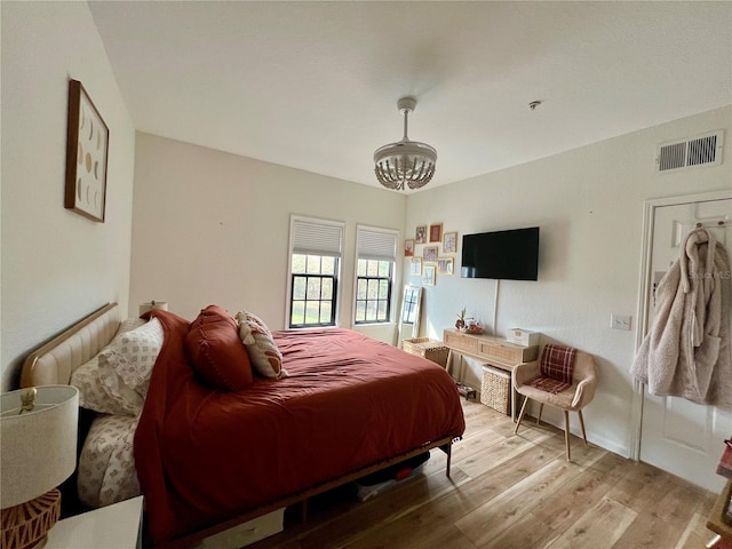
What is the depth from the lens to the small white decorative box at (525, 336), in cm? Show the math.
Edge pixels: (506, 334), (539, 340)
Actual size across the line of sight ≈ 34.8 cm
Size in the image = sqrt((539 - 506)^2 + (340 - 334)^2) = 34 px
Focal length ≈ 300 px
Distance from the camera = focal length * actual size / size in the image = 300 * 34.8 / 34 = 307.1 cm
